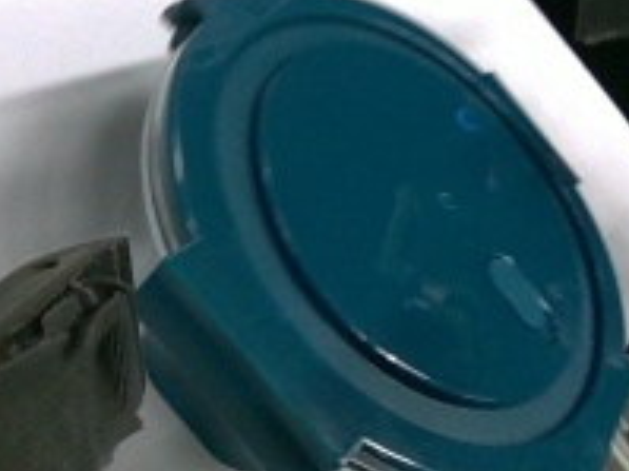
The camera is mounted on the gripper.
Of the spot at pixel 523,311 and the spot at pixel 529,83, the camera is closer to the spot at pixel 523,311.
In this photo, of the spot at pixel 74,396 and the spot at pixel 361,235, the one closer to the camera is the spot at pixel 74,396.
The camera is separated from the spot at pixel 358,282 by 0.15 metres.
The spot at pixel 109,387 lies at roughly 0.09 metres from the camera.
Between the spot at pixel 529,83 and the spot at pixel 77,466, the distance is 0.37 metres.
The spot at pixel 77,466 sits 0.08 metres from the camera.
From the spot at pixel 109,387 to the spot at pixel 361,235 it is 0.08 metres.
